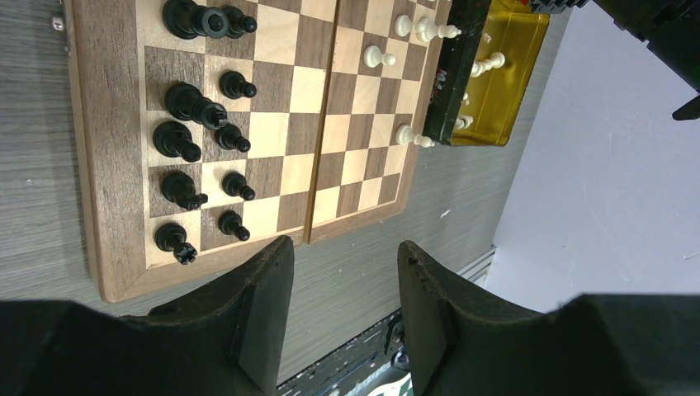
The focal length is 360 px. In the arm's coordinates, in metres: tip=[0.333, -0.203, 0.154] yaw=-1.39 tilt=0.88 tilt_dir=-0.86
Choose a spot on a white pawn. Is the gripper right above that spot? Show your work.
White pawn: at (375, 58)
Going straight down, the gripper lands at: (212, 171)
Gap right in the image: about 0.136 m
Gap up in the image: about 0.056 m
Image right, in the arm's axes = (cos(yaw), sin(yaw)) = (cos(-1.39), sin(-1.39)) = (0.180, -0.984)
Image up, in the arm's axes = (-sin(yaw), cos(yaw)) = (0.984, 0.180)
Move = gap right * image right + gap up * image up = 0.136 * (0.180, -0.984) + 0.056 * (0.984, 0.180) = (0.080, -0.124) m
Goal = tip + move = (0.333, -0.203) + (0.080, -0.124) = (0.413, -0.327) m
Length of the move = sqrt(0.080^2 + (-0.124)^2) = 0.148 m
Lined up (within 0.02 m)? 0.148 >= 0.02, so no
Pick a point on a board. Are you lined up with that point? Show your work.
Board: at (130, 59)
Going straight down, the gripper lands at: (212, 171)
Gap right in the image: about -0.031 m
Gap up in the image: about 0.067 m
Image right, in the arm's axes = (cos(yaw), sin(yaw)) = (cos(-1.39), sin(-1.39)) = (0.180, -0.984)
Image up, in the arm's axes = (-sin(yaw), cos(yaw)) = (0.984, 0.180)
Move = gap right * image right + gap up * image up = -0.031 * (0.180, -0.984) + 0.067 * (0.984, 0.180) = (0.060, 0.043) m
Goal = tip + move = (0.333, -0.203) + (0.060, 0.043) = (0.393, -0.160) m
Length of the move = sqrt(0.060^2 + 0.043^2) = 0.074 m
Lined up (within 0.02 m)? 0.074 >= 0.02, so no
